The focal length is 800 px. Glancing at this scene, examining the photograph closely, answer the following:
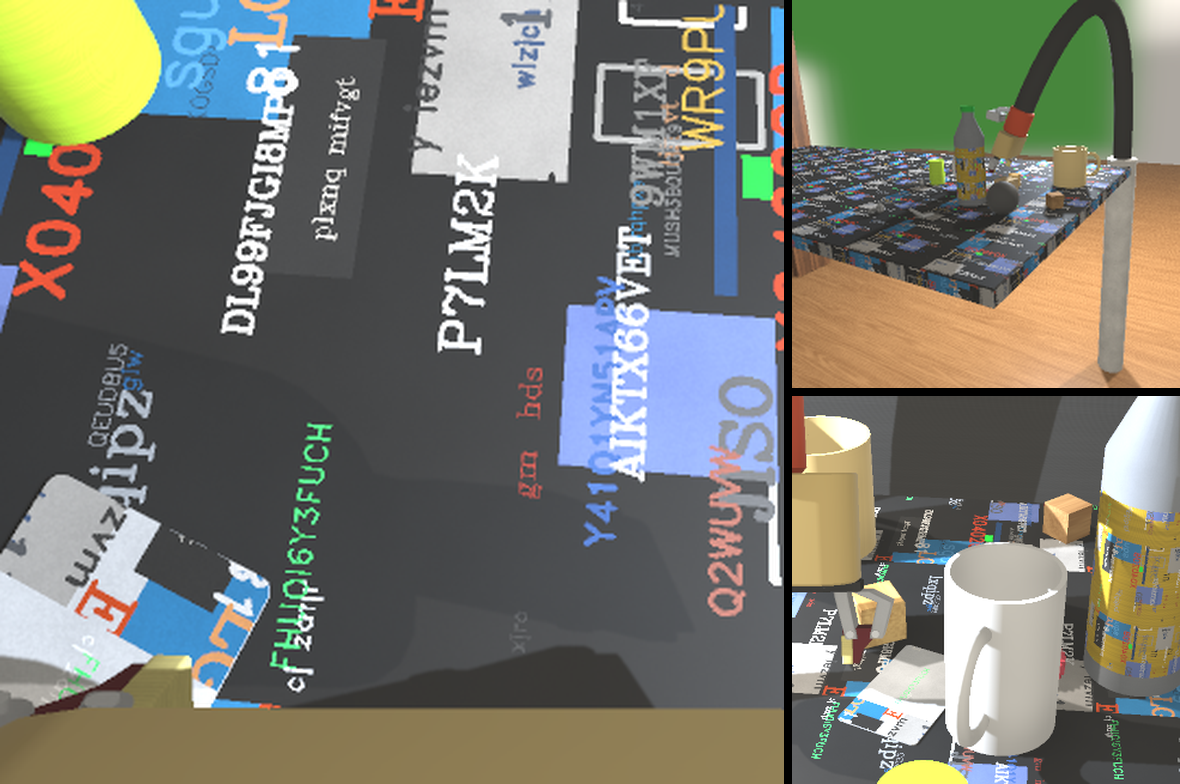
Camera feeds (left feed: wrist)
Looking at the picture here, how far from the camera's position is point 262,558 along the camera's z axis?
0.543 ft

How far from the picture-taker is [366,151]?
191mm

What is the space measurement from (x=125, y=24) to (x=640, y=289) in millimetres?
130

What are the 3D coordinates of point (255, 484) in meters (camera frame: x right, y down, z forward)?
(-0.028, 0.019, 0.170)

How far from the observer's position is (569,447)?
0.164 meters

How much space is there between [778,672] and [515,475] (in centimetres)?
6.3

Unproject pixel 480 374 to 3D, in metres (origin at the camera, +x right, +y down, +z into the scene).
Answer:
(0.019, -0.004, 0.171)

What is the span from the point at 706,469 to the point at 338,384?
0.261ft

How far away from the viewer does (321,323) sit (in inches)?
7.07

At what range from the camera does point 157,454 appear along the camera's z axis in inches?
6.90

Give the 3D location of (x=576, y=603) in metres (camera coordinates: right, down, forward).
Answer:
(0.036, 0.042, 0.155)

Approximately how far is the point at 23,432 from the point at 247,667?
0.234ft

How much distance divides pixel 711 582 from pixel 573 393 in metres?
0.047

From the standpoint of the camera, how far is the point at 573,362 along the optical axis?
6.66 inches

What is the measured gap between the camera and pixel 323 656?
0.519 ft

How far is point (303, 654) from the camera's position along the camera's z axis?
15.9 cm

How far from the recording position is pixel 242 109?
0.199 meters
